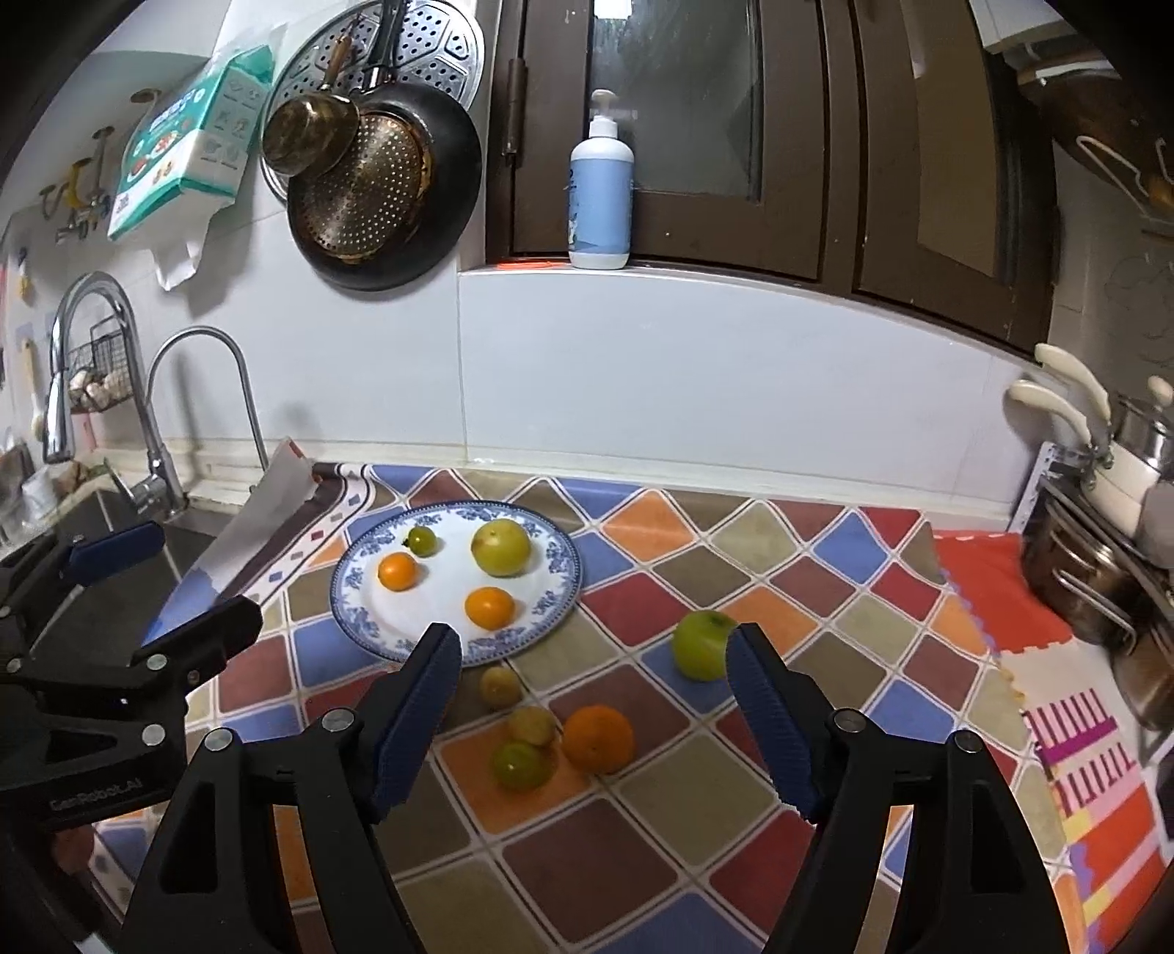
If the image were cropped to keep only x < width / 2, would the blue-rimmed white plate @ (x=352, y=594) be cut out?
No.

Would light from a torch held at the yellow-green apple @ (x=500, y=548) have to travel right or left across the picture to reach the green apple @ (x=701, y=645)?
Right.

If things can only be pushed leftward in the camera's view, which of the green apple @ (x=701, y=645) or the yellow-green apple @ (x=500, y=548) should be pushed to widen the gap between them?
The yellow-green apple.

